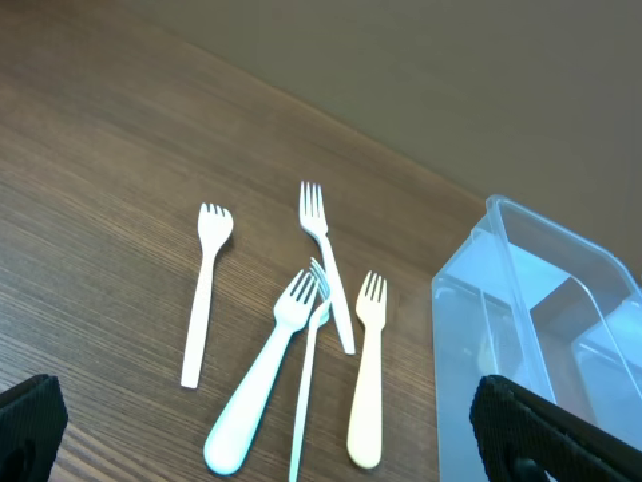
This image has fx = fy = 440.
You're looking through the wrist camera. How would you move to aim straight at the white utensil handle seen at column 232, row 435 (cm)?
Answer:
Pointing the fingers straight at the white utensil handle seen at column 232, row 435 calls for a shift of 2.1 cm left and 12.3 cm down.
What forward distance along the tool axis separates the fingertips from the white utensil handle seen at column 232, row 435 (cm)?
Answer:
Looking down the gripper's axis, the fingertips are behind the white utensil handle seen at column 232, row 435 by 9.2 cm.
